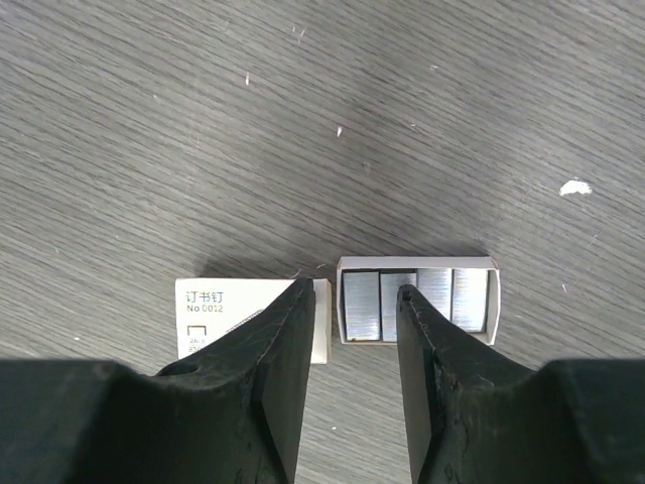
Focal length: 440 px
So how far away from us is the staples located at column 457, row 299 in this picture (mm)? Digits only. 154
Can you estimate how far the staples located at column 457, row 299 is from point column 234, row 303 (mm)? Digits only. 80
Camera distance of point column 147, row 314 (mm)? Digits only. 184
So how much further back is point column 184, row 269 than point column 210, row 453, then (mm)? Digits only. 118
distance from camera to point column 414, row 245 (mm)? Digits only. 157
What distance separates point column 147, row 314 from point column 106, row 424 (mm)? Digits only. 158
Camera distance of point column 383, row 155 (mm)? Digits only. 149
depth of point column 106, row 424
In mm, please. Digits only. 36
